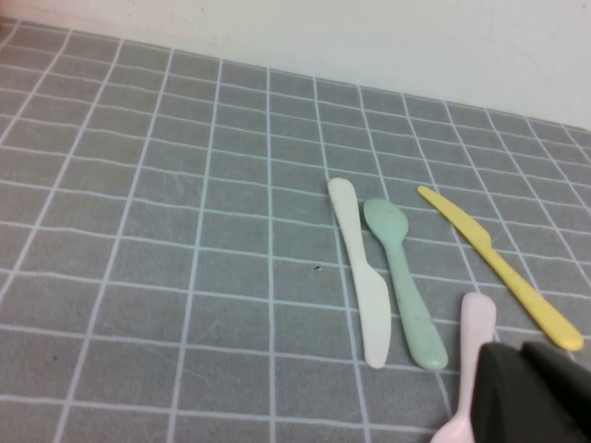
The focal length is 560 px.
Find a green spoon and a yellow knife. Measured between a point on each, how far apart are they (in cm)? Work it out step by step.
Green spoon: pixel (405, 281), depth ≈ 39.0 cm
Yellow knife: pixel (499, 266), depth ≈ 42.6 cm
Gap across the image ≈ 7.8 cm
Depth gap = 42.6 - 39.0 = 3.6 cm
Total distance = √(gap across the image² + depth gap²) = √(7.8² + 3.6²) = 8.6 cm
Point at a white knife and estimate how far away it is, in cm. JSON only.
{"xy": [360, 269], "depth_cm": 38.7}
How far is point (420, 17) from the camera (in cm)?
56.7
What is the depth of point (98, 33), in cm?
56.3
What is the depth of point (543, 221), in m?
0.496
